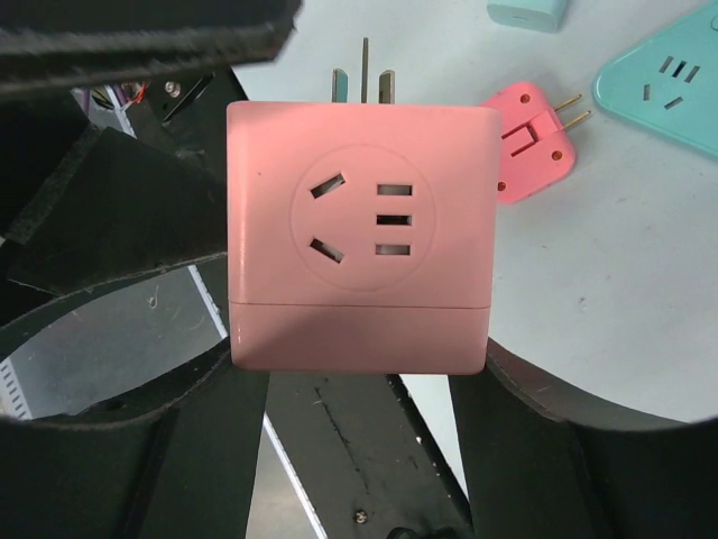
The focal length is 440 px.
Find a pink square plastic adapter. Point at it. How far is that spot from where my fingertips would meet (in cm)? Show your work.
Where the fingertips would meet: at (360, 322), depth ≈ 14.9 cm
Pink square plastic adapter: at (362, 204), depth ≈ 9.2 cm
Ahead = object depth − fingertip depth = 9.2 − 14.9 = -5.7 cm
Right of the fingertips ≈ 0.1 cm
Down from the fingertips ≈ -3.1 cm
Straight-line distance = √(ahead² + right² + down²) = √((-5.7)² + 0.1² + (-3.1)²) = 6.5 cm
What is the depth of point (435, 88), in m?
0.300
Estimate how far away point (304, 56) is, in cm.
34.3
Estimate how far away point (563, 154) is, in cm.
25.6
